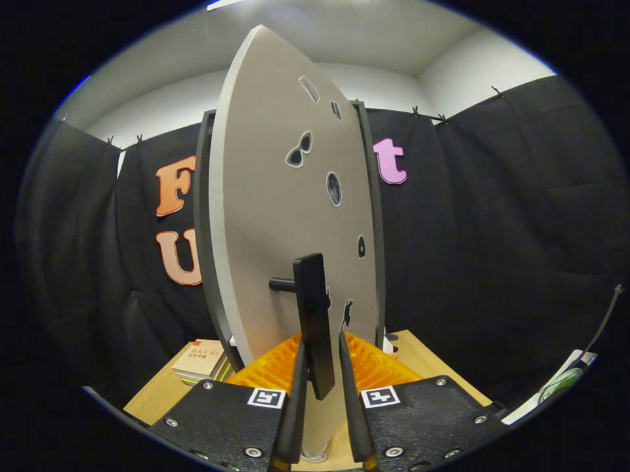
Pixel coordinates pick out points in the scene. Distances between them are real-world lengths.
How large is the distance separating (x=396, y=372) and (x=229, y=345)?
0.43 metres

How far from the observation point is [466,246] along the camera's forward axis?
0.90m

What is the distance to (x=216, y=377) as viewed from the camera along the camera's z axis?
0.46m

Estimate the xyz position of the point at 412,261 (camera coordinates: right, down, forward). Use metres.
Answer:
(0.474, 0.142, 0.967)

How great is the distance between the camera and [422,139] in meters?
0.97

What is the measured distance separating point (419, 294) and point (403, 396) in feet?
3.50

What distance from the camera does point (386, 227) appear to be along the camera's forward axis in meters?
0.97

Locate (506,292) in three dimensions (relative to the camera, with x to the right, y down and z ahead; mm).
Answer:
(850, 277, 641)

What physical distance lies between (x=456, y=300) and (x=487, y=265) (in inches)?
12.53

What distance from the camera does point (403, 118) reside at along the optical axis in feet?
3.19

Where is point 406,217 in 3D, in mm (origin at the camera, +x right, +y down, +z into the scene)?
(440, -103, 970)

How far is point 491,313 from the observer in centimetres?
69.9

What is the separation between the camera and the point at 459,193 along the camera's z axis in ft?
3.02

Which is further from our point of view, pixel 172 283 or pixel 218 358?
pixel 172 283

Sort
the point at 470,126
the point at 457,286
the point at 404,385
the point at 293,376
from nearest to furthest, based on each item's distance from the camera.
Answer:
1. the point at 404,385
2. the point at 293,376
3. the point at 470,126
4. the point at 457,286

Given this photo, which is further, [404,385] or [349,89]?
[349,89]

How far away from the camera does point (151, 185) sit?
844 mm

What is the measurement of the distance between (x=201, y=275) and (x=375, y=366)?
386 millimetres

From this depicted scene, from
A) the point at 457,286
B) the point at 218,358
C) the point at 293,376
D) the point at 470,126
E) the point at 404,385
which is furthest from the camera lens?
the point at 457,286

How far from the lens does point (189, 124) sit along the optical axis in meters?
0.90

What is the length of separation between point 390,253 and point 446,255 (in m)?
0.32

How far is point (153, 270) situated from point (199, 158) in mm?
811

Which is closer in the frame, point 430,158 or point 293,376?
point 293,376
